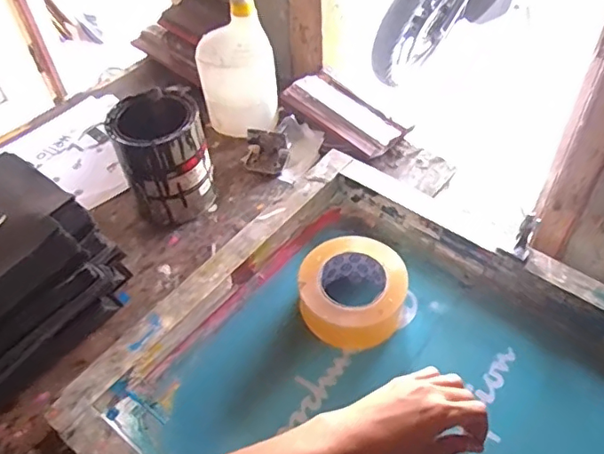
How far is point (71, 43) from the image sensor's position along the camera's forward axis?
2042 mm

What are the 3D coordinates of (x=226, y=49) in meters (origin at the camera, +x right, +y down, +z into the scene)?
(-0.103, -0.243, 0.757)

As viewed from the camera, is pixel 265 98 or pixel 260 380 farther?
pixel 265 98

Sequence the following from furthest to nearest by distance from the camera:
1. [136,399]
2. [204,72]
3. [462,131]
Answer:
1. [462,131]
2. [204,72]
3. [136,399]

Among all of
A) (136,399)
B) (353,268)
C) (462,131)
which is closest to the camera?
(136,399)

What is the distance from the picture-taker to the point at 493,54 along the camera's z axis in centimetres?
200.0

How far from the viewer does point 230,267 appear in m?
0.652

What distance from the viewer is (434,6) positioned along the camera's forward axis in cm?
172.6

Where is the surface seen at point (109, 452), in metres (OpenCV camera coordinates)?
(-0.176, 0.207, 0.523)

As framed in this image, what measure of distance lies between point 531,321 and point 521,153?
5.663 ft

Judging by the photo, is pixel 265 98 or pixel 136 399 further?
pixel 265 98

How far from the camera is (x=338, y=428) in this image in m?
0.470

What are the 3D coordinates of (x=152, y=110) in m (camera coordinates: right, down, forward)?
(-0.194, -0.152, 0.729)

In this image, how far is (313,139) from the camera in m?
0.823

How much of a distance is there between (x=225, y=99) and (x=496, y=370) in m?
0.516

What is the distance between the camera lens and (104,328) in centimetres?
65.6

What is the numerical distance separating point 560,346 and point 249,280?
1.220 ft

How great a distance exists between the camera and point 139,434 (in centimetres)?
57.3

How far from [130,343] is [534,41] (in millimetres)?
1906

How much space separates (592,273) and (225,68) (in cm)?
58.6

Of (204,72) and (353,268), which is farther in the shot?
(204,72)

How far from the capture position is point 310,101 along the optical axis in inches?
33.40

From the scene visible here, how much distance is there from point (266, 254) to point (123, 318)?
183 mm
